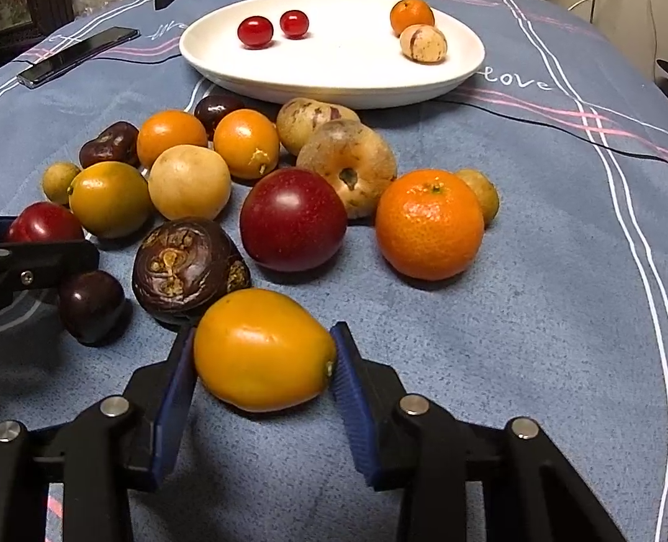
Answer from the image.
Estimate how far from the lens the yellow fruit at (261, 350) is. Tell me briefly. The camera is separated from the yellow fruit at (261, 350) by 10.2cm.
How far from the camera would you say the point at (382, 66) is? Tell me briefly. From the lens, the point at (382, 66) is about 27.7cm away.
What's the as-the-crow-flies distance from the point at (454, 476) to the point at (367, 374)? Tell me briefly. The 3D distance between the point at (454, 476) and the point at (367, 374) comes to 4.0cm.
